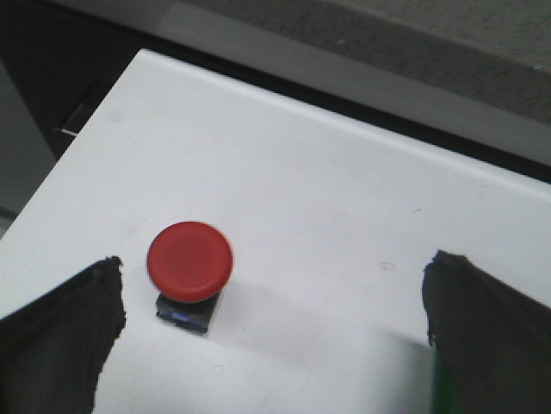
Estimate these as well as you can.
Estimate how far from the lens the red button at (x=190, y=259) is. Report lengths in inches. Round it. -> The camera is 7 inches from the red button at (x=190, y=259).
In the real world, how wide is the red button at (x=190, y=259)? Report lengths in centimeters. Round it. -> About 4 centimeters across.
